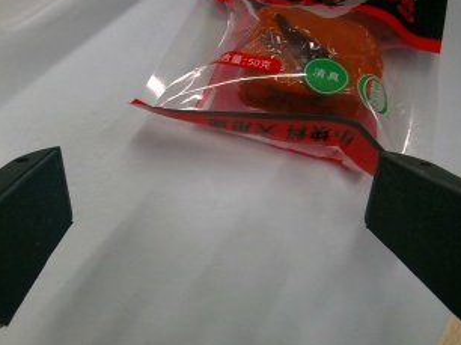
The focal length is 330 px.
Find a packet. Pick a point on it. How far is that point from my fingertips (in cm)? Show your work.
Where the fingertips would meet: at (225, 176), depth: about 11.2 cm
Packet: at (299, 68), depth: about 12.9 cm
Forward = object depth - fingertip depth = 12.9 - 11.2 = 1.7 cm
Right of the fingertips: about 3.1 cm
Down from the fingertips: about -4.2 cm
Total distance = sqrt(forward^2 + right^2 + down^2) = sqrt(1.7^2 + 3.1^2 + (-4.2)^2) = 5.5 cm
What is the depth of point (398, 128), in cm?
14.6
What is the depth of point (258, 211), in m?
0.129
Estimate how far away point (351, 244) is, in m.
0.123
